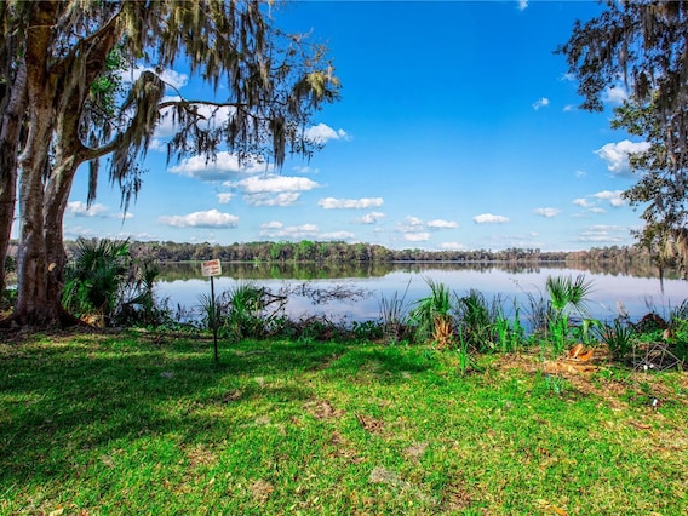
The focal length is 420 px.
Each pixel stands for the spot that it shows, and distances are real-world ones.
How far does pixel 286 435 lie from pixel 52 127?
23.9 feet

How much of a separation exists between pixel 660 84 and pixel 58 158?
458 inches

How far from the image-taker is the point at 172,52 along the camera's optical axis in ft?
24.5

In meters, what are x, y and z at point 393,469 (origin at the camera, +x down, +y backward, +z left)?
(1.48, -2.89, -0.34)

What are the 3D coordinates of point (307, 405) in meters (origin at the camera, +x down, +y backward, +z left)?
(1.44, -4.08, 0.36)

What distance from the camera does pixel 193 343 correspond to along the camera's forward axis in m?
6.96

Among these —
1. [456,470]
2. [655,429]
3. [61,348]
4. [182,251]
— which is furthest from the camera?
[182,251]

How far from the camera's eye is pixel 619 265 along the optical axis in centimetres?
5005

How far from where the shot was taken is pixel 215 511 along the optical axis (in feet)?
8.13

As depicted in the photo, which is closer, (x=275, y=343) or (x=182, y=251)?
(x=275, y=343)

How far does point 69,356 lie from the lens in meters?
5.72

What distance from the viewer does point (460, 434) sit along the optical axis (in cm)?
339

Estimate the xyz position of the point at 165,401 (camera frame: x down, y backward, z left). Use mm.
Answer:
(1406, -4110, 1746)

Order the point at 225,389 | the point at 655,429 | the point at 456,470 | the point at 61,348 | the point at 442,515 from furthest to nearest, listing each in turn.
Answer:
the point at 61,348
the point at 225,389
the point at 655,429
the point at 456,470
the point at 442,515

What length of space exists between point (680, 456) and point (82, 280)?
32.5 ft

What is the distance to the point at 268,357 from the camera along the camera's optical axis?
5940 millimetres

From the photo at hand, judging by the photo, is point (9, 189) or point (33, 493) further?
point (9, 189)

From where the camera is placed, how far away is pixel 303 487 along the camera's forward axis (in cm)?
271

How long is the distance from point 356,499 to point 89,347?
5401mm

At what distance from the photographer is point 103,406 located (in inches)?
156

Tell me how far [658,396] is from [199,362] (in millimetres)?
5303

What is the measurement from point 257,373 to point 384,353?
1960 millimetres
